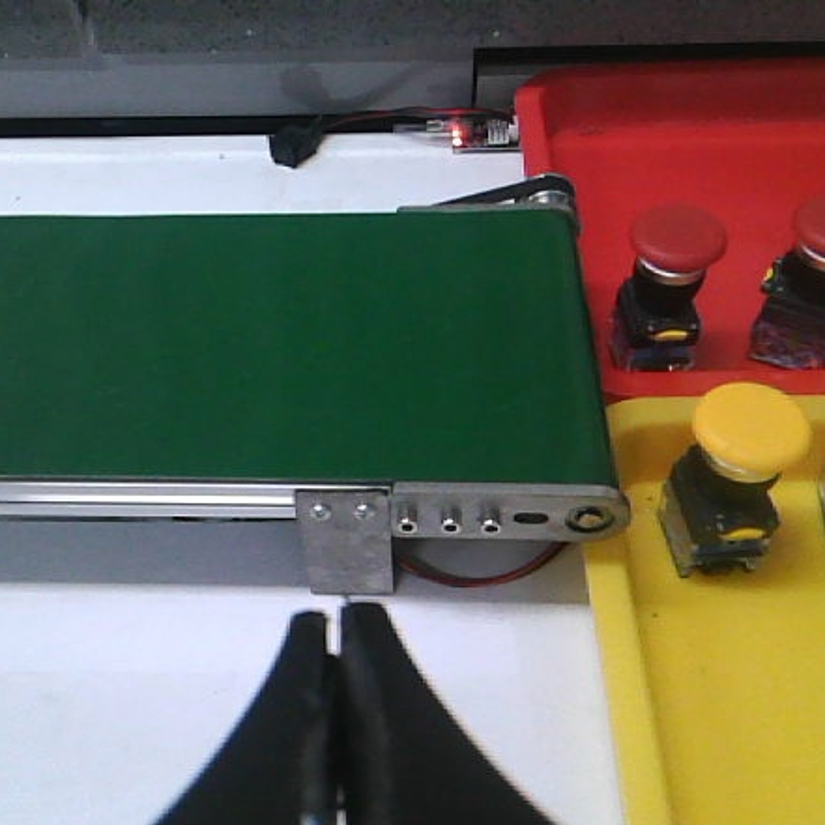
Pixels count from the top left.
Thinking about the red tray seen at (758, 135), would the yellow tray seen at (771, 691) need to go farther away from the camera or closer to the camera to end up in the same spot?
farther
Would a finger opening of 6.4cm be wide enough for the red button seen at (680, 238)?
yes
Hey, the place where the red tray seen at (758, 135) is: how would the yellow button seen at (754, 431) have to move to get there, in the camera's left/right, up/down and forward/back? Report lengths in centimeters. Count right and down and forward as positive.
[+10.5, -17.1, +23.1]
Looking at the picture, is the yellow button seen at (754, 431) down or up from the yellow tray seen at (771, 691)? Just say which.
up
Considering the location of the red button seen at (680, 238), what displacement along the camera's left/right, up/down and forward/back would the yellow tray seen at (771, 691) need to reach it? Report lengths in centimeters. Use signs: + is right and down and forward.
[-1.5, -16.9, +4.6]
